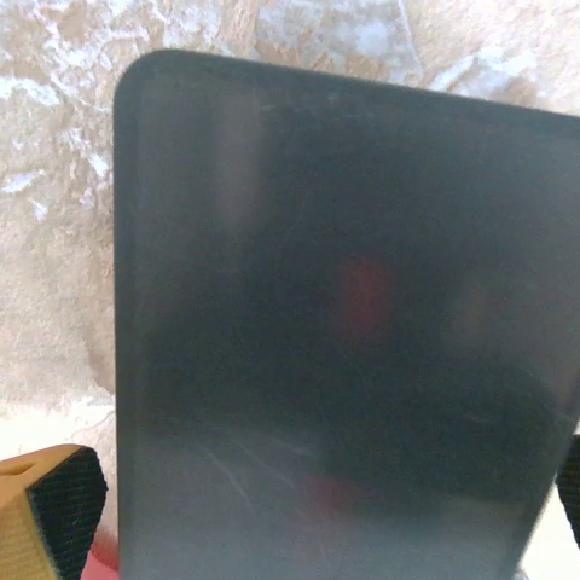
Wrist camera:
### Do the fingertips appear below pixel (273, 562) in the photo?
no

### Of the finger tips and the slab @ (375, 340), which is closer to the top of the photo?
the slab @ (375, 340)

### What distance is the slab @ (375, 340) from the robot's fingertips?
around 4.1 centimetres

